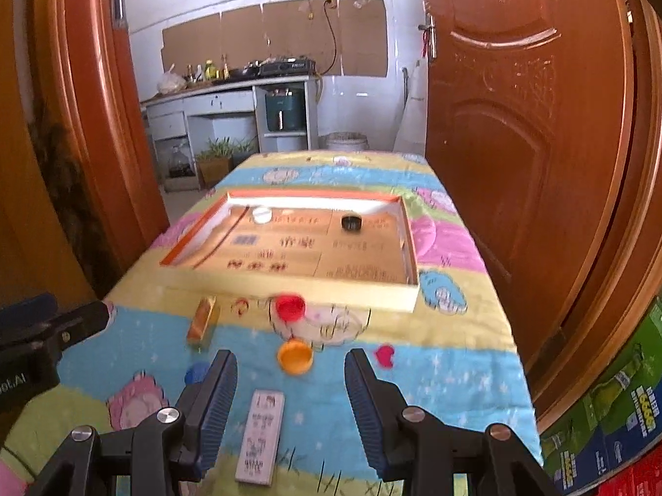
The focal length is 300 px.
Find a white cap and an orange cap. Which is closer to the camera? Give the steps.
White cap: pixel (262, 215), depth ≈ 46.6 cm
Orange cap: pixel (295, 356), depth ≈ 25.8 cm
Compare the depths: 25.8 < 46.6
Closer to the camera: orange cap
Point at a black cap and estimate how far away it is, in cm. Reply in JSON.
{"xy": [351, 222], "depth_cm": 42.3}
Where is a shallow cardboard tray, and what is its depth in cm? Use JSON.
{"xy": [296, 290], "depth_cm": 31.2}
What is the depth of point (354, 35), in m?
1.59
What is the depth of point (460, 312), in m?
0.29
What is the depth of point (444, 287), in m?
0.32
